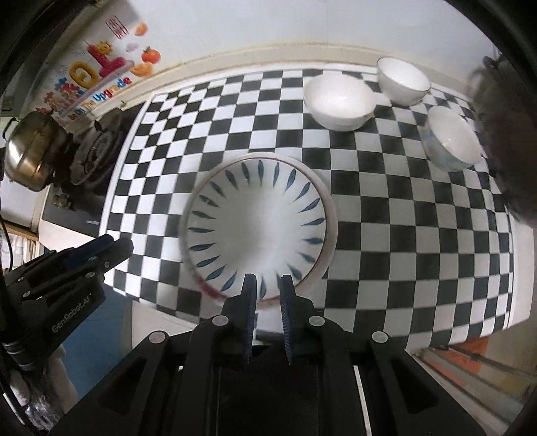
Does the blue-leaf plate seen at (255,235) surpass 500 millimeters in width? Yes or no?
=> no
Which one is more in the foreground, the larger white plate seen at (331,215) or the wide white bowl seen at (339,101)?
=> the larger white plate
What's the 3D distance the blue-leaf plate seen at (255,235) to the wide white bowl seen at (339,101)? Roughly is fine.
=> approximately 266 millimeters
